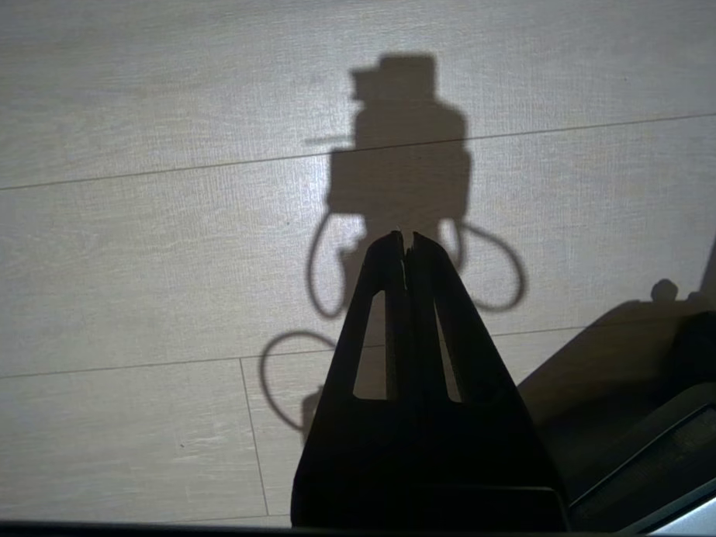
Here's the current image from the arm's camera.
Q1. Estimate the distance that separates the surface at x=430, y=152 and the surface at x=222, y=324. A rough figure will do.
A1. Around 0.27 m.

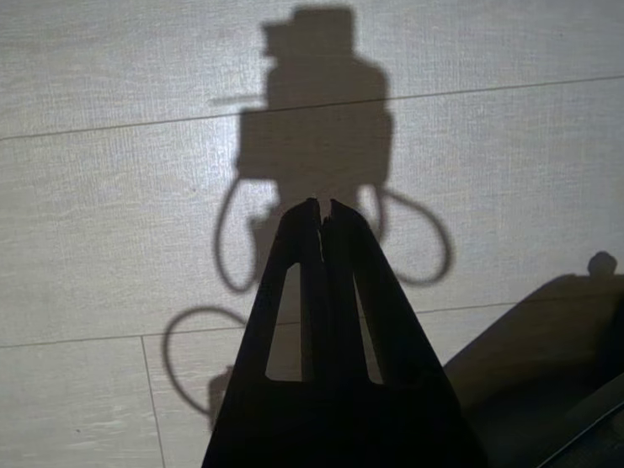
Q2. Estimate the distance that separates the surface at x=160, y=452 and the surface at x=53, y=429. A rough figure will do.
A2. Around 0.11 m.

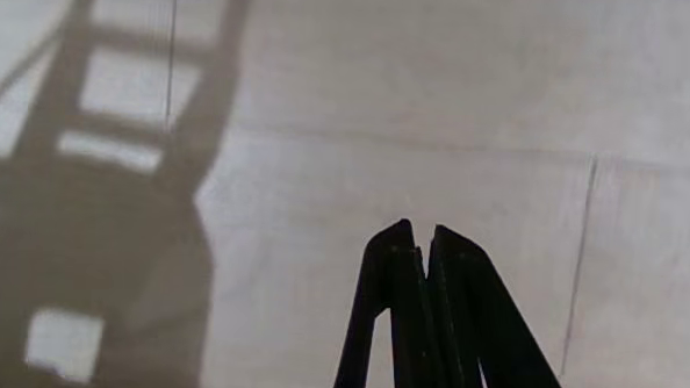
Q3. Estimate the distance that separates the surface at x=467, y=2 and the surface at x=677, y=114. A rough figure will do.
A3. Around 0.15 m.

